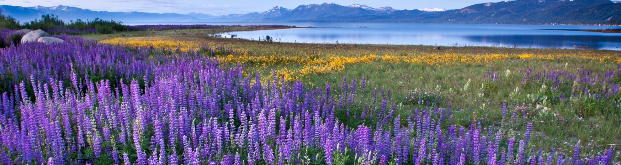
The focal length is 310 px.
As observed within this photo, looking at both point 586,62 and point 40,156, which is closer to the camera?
point 40,156

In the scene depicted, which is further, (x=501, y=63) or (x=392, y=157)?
(x=501, y=63)

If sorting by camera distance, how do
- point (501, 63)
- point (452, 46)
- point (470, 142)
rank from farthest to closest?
point (452, 46), point (501, 63), point (470, 142)

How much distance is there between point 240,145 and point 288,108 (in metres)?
1.84

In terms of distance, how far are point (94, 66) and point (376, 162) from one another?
7483 mm

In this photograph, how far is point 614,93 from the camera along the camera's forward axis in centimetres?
706

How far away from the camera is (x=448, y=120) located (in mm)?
5555

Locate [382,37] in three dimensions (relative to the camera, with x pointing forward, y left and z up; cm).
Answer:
(5578, -1308, 819)

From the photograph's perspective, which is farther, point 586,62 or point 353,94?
point 586,62

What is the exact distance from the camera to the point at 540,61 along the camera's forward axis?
14.7 m

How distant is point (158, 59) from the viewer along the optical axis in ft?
38.2

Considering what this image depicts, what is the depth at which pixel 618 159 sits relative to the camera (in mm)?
4125

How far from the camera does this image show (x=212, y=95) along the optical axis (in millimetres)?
4996

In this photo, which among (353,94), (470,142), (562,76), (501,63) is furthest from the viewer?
(501,63)

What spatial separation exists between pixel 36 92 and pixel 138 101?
98.3 inches

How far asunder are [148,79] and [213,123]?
4.99m

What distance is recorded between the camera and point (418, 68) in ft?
39.9

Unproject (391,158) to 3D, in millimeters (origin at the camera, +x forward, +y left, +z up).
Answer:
(3420, -904, -853)

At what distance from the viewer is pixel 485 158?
331cm

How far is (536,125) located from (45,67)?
10.1 meters

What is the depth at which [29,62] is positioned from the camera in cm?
788

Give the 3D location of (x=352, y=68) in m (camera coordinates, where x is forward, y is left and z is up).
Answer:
(12.21, -1.69, 0.58)

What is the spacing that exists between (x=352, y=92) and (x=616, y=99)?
624cm
